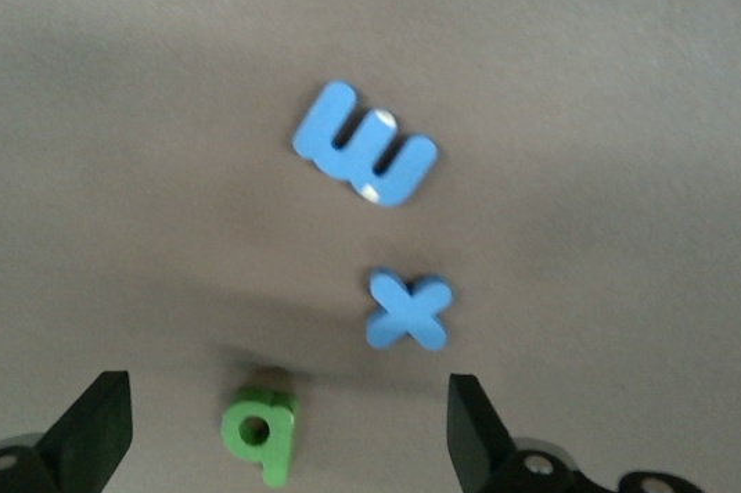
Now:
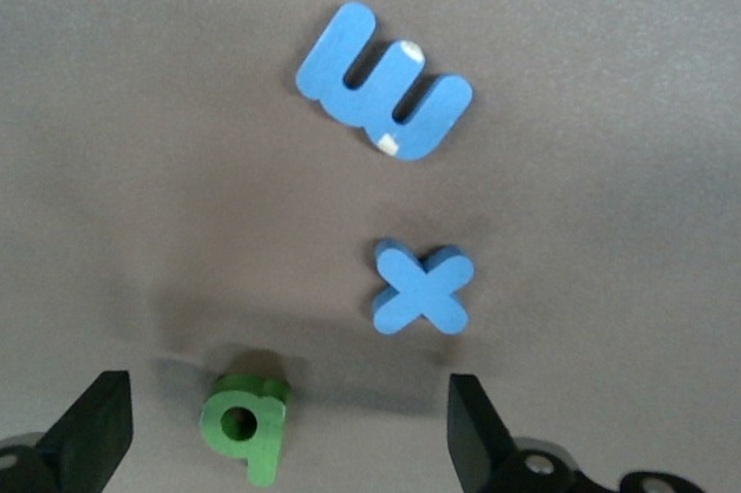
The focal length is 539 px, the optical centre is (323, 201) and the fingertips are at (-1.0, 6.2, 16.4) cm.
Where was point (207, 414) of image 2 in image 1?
[226, 423]
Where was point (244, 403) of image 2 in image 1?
[258, 413]
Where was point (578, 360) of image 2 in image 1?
[545, 372]
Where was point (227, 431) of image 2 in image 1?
[245, 438]
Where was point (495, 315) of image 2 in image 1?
[470, 333]
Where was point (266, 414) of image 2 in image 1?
[277, 422]
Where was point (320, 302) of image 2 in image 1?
[321, 322]
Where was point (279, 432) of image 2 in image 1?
[289, 437]
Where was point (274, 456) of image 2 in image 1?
[286, 459]
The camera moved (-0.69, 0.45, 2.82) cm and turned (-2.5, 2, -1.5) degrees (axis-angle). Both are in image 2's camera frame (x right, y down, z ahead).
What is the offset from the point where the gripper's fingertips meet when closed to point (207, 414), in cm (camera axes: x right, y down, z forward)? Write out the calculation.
In image 1: (226, 423)
Lens distortion: small
Corrected for the turn = (226, 423) rotated by (2.5, -2, 1.5) degrees = (203, 395)
Disparity in y = 395 - 414 = -19 px
Pixels from centre = 395 - 201 = 194 px
Depth = (focal length * move down - pixels from centre * move ahead) / disparity = (539 * 0.45 - 194 * 2.82) / (-19) = (242.55 - 547.08) / (-19) = -304.53 / (-19) = 16.0 cm
Right of the camera = (x - centre x) * depth / focal length = (207 - 323) * 16.0 / 539 = -3.4 cm
Down from the camera = (y - centre y) * depth / focal length = (414 - 201) * 16.0 / 539 = 6.3 cm
Offset = (right, down, depth) - fingertips = (-3.4, 6.3, 16.0) - (-1.0, 6.2, 16.4) = (-2.4, 0.1, -0.4) cm
Between the fingers? maybe
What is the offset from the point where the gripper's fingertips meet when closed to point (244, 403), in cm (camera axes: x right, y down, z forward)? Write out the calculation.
In image 1: (258, 413)
Lens distortion: small
Corrected for the turn = (258, 413) rotated by (2.5, -2, 1.5) degrees = (235, 385)
Disparity in y = 385 - 403 = -18 px
Pixels from centre = 385 - 201 = 184 px
Depth = (focal length * move down - pixels from centre * move ahead) / disparity = (539 * 0.45 - 184 * 2.82) / (-18) = (242.55 - 518.88) / (-18) = -276.33 / (-18) = 15.4 cm
Right of the camera = (x - centre x) * depth / focal length = (244 - 323) * 15.4 / 539 = -2.3 cm
Down from the camera = (y - centre y) * depth / focal length = (403 - 201) * 15.4 / 539 = 5.8 cm
Offset = (right, down, depth) - fingertips = (-2.3, 5.8, 15.4) - (-1.0, 6.2, 16.4) = (-1.3, -0.4, -1.0) cm
Between the fingers? yes
